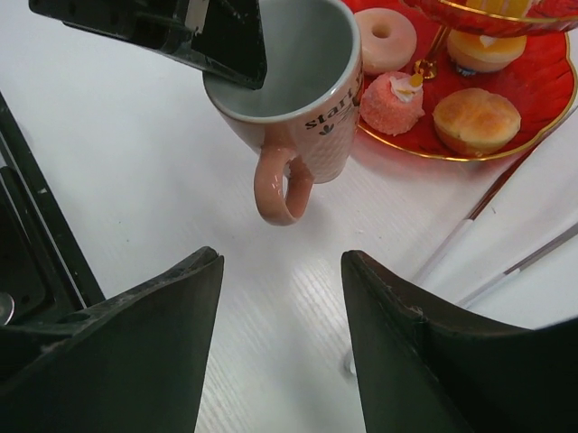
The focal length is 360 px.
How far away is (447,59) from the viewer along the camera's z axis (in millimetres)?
350

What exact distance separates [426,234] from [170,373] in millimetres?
249

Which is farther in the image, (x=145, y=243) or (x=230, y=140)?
(x=230, y=140)

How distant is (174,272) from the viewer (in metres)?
0.112

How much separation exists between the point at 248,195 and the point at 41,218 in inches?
6.95

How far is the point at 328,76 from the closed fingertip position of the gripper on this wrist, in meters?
0.086

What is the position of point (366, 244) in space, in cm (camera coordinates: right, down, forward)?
(6.4, 2.5, 28.7)

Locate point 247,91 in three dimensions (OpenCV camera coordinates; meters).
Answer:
(-0.019, -0.058, 0.169)

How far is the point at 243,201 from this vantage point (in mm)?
301

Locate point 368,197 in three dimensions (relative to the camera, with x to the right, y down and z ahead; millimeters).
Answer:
(69, -14, 302)

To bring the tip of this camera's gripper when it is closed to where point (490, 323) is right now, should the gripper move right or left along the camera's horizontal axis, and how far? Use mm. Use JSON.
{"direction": "right", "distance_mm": 45}

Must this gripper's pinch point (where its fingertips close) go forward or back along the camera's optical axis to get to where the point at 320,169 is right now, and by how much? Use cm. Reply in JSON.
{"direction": "forward", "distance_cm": 2.7}

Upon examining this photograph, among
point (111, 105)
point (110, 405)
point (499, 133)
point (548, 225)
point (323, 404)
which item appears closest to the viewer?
point (110, 405)

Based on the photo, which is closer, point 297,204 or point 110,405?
point 110,405

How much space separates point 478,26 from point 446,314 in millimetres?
187

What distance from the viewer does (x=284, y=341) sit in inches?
10.25

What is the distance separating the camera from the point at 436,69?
341 mm

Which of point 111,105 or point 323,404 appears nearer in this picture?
point 323,404

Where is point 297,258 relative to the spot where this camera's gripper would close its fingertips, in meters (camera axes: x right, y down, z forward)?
(0.011, 0.017, 0.134)

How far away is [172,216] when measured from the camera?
296mm

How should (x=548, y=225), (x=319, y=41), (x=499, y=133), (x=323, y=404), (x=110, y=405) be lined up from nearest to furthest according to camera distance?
(x=110, y=405)
(x=319, y=41)
(x=323, y=404)
(x=499, y=133)
(x=548, y=225)

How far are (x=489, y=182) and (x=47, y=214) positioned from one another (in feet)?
1.251

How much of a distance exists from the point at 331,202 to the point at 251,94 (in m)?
0.149

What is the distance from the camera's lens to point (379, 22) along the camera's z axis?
329 millimetres

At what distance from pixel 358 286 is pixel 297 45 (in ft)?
0.378

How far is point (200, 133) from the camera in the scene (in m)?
0.325

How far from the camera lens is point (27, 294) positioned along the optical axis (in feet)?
0.871
